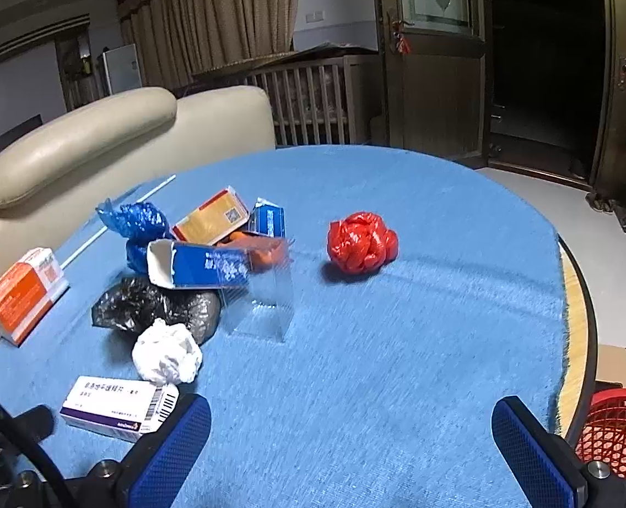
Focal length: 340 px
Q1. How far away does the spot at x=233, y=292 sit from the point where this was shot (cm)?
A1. 31.0

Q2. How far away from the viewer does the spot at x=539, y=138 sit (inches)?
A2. 111.6

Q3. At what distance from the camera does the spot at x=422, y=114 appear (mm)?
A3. 1859

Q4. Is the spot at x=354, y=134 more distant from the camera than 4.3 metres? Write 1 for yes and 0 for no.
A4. 0

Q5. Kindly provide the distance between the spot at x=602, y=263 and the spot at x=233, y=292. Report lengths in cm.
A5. 171.6

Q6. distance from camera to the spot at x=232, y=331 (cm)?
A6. 29.1

